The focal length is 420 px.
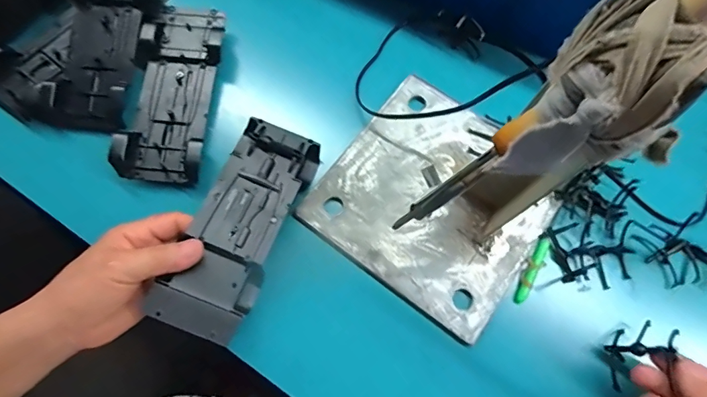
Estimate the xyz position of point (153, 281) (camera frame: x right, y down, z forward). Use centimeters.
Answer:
(-15.6, 6.5, 32.9)

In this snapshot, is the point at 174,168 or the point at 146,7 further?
the point at 146,7

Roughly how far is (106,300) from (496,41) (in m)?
0.435

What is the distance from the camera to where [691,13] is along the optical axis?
0.491 ft

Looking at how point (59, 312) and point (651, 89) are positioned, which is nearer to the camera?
point (651, 89)

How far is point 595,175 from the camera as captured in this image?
1.303 ft

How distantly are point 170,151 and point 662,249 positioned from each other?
1.543 ft

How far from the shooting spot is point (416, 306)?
369 millimetres

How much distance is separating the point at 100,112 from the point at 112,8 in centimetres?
11.2

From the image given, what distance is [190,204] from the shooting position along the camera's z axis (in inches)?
16.00

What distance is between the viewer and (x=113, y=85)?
40.3 centimetres

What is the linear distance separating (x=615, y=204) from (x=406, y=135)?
20.8 cm

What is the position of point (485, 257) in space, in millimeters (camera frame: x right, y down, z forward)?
(121, 54, 382)

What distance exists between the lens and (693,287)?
37.6 centimetres

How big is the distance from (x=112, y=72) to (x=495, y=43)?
397 millimetres

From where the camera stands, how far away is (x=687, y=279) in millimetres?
378

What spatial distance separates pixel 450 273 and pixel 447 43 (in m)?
0.260

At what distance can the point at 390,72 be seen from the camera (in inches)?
17.77

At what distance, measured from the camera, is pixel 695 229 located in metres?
0.392

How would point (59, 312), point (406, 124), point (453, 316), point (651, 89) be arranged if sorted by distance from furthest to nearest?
1. point (406, 124)
2. point (453, 316)
3. point (59, 312)
4. point (651, 89)

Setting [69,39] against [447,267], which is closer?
[447,267]

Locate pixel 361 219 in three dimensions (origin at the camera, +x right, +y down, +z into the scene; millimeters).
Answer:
(7, 20, 392)

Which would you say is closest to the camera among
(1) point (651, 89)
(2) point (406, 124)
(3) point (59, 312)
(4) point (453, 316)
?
(1) point (651, 89)
